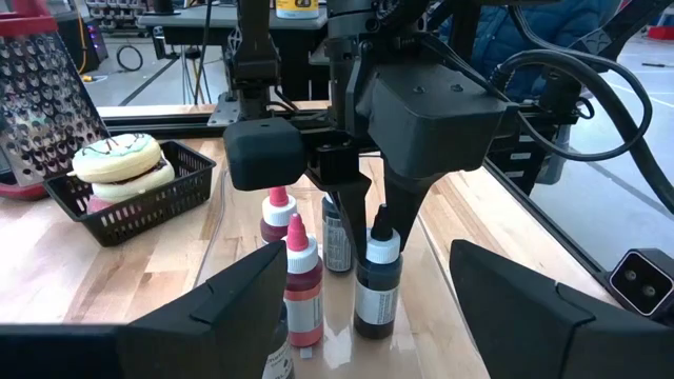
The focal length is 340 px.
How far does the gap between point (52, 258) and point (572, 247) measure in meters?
0.563

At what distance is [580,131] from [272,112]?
2972 mm

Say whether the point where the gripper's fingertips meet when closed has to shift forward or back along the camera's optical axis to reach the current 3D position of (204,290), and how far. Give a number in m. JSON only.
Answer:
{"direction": "back", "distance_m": 0.039}

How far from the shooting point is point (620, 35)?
56.9cm

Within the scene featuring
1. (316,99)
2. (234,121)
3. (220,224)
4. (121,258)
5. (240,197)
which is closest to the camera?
(121,258)

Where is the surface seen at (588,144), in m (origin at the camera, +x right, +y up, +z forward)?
(1.859, 0.358, 2.528)

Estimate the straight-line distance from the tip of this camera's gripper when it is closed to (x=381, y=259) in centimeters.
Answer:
13.1

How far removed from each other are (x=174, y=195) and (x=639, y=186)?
2.593m

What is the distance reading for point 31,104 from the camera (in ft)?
1.338

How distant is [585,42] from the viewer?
0.605 m

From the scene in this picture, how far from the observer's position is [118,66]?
4095 mm

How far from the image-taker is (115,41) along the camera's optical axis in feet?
15.483

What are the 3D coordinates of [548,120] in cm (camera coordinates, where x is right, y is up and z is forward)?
(42.0, 14.6, 68.3)

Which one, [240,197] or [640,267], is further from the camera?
[240,197]

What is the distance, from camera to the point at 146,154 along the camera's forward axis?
14.42 inches

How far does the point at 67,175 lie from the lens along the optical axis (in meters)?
0.382

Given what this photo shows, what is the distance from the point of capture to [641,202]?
189.9 cm

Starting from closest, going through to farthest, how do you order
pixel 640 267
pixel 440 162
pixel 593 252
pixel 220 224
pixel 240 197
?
pixel 440 162
pixel 640 267
pixel 220 224
pixel 240 197
pixel 593 252

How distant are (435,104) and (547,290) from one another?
95 millimetres

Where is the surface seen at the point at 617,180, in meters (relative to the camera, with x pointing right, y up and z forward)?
(1.725, 0.075, 2.094)

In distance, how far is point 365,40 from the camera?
0.574 ft

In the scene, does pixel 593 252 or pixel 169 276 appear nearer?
pixel 169 276

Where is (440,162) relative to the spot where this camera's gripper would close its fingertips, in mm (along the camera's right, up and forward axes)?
(35, 32, 43)

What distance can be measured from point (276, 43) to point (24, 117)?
1.878ft

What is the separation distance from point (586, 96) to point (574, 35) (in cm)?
55.7

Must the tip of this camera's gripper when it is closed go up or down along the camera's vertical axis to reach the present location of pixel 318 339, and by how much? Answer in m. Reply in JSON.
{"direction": "down", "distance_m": 0.099}
